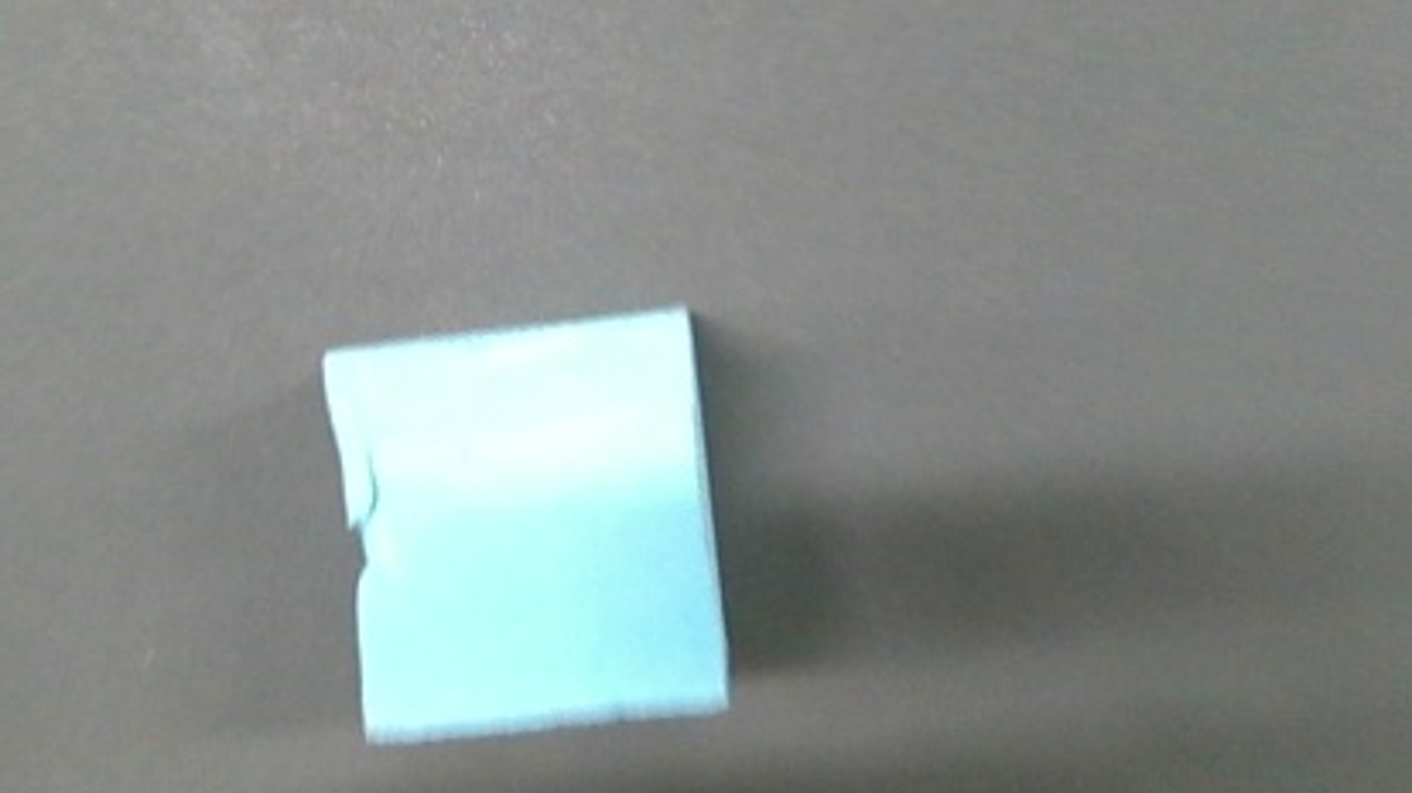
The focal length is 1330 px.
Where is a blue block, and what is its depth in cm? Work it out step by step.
Position in the image: (517, 463)
Edges: (505, 334), (548, 725)
Apparent span = √((548 - 505)² + (725 - 334)²) = 393 px
Real span ≈ 6.2 cm
Distance from the camera = focal length · real span / apparent span = 1330 · 6.2 / 393 = 21.0 cm
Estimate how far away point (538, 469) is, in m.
0.210
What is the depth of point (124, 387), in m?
0.266
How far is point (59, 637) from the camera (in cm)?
27.1
